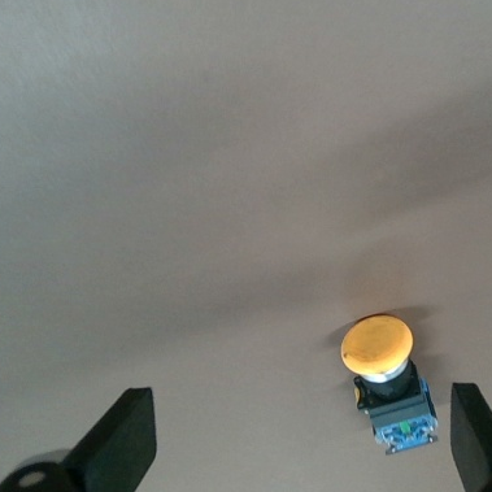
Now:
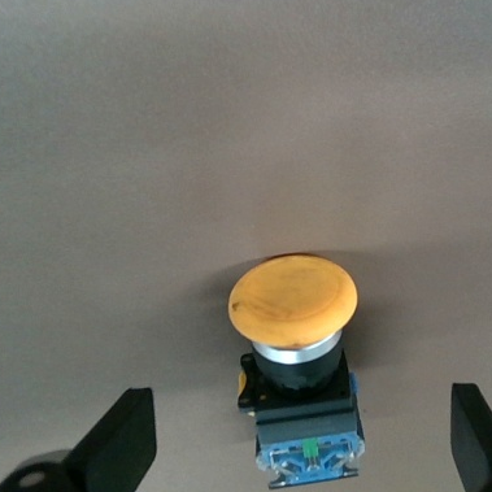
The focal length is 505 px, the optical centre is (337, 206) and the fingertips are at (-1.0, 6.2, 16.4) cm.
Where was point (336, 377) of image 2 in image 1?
[410, 384]
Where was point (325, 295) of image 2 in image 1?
[393, 341]
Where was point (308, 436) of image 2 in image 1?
[401, 420]
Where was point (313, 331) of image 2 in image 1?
[390, 363]
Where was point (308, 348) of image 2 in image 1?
[389, 372]
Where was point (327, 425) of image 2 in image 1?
[411, 412]
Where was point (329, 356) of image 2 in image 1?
[403, 374]
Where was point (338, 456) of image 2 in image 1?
[423, 429]
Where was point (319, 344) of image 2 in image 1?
[395, 369]
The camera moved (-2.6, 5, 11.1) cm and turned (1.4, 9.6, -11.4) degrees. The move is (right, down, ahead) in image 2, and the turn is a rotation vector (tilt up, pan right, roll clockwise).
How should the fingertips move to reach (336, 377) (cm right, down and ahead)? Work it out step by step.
In image 1: (410, 384)
Lens distortion: small
Corrected for the turn = (410, 384) rotated by (-1.4, -9.6, 11.4) degrees = (288, 400)
Parallax in x = 288 - 336 = -48 px
Pixels from centre = 288 - 337 = -49 px
Depth = (focal length * move right - pixels from centre * move ahead) / parallax = (505 * (-2.6) - (-49) * 11.1) / (-48) = (-1313 - (-543.9)) / (-48) = -769.1 / (-48) = 16.0 cm
Right of the camera = (x - centre x) * depth / focal length = (336 - 337) * 16.0 / 505 = 0.0 cm
Down from the camera = (y - centre y) * depth / focal length = (377 - 206) * 16.0 / 505 = 5.4 cm
From the fingertips = (right, down, depth) - fingertips = (0.0, 5.4, 16.0) - (-1.0, 6.2, 16.4) = (1.0, -0.8, -0.4) cm
Would the fingertips close on that exact spot? yes
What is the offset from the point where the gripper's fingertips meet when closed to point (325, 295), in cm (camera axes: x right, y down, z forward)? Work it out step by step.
In image 1: (393, 341)
Lens distortion: small
Corrected for the turn = (393, 341) rotated by (-1.4, -9.6, 11.4) degrees = (280, 354)
Parallax in y = 354 - 295 = 59 px
Pixels from centre = 354 - 206 = 148 px
Depth = (focal length * move down - pixels from centre * move ahead) / parallax = (505 * 5 - 148 * 11.1) / 59 = (2525 - 1642.8) / 59 = 882.2 / 59 = 15.0 cm
Right of the camera = (x - centre x) * depth / focal length = (325 - 337) * 15.0 / 505 = -0.4 cm
Down from the camera = (y - centre y) * depth / focal length = (295 - 206) * 15.0 / 505 = 2.6 cm
From the fingertips = (right, down, depth) - fingertips = (-0.4, 2.6, 15.0) - (-1.0, 6.2, 16.4) = (0.6, -3.6, -1.4) cm
Would the fingertips close on that exact spot? no
